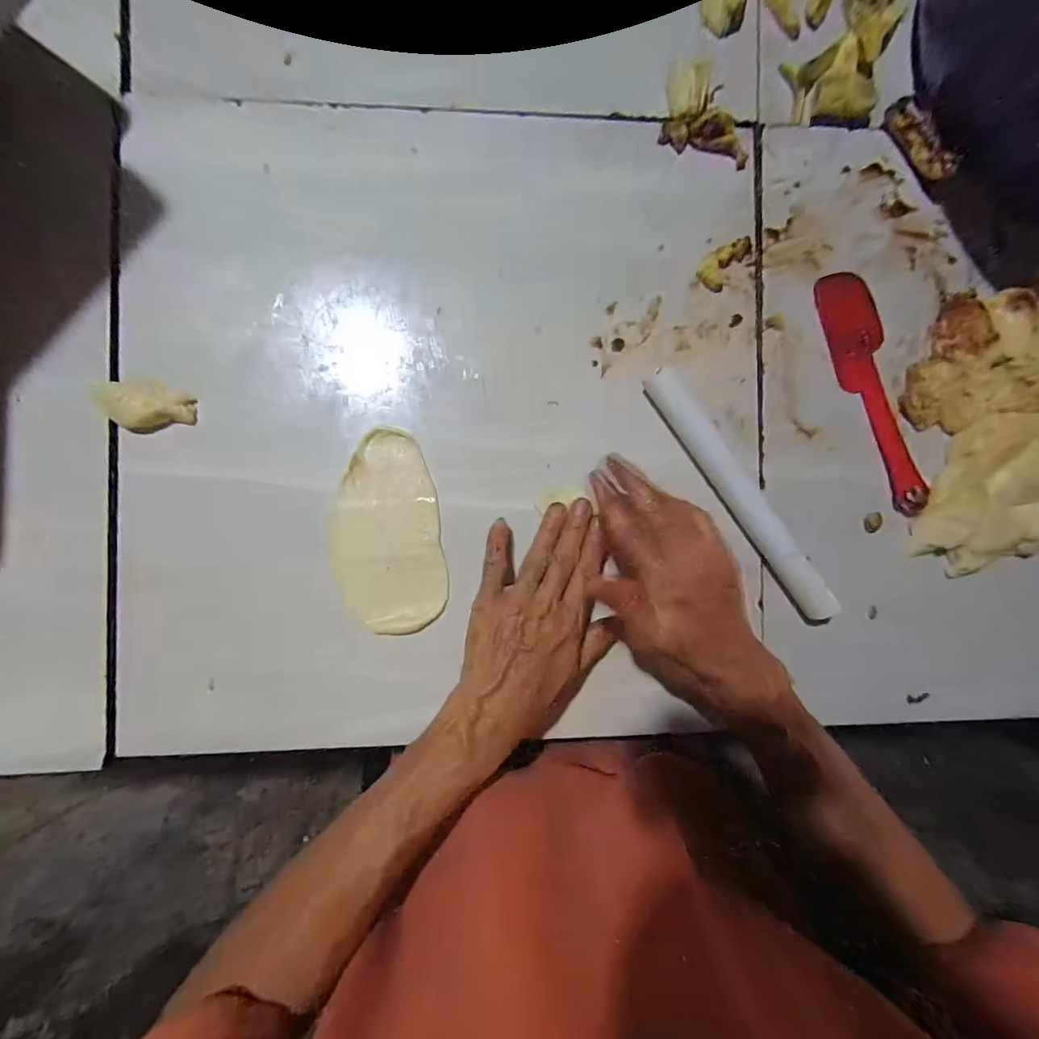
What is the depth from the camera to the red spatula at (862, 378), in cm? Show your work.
Edges: (835, 273), (907, 516)
Physical size across the view ≈ 21.0 cm
Size in pixels = √((907 - 835)² + (516 - 273)²) = 253 px
Focal length ≈ 460 px
Depth = focal length · physical size / size in pixels = 460 · 21.0 / 253 = 38.2 cm
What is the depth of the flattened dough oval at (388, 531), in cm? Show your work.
Edges: (373, 428), (402, 635)
Physical size across the view ≈ 16.0 cm
Size in pixels = √((402 - 373)² + (635 - 428)²) = 209 px
Depth = focal length · physical size / size in pixels = 460 · 16.0 / 209 = 35.2 cm
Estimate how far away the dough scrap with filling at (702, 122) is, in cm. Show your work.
Edges: (676, 67), (744, 168)
Physical size across the view ≈ 9.8 cm
Size in pixels = √((744 - 676)² + (168 - 67)²) = 122 px
Depth = focal length · physical size / size in pixels = 460 · 9.8 / 122 = 37.0 cm
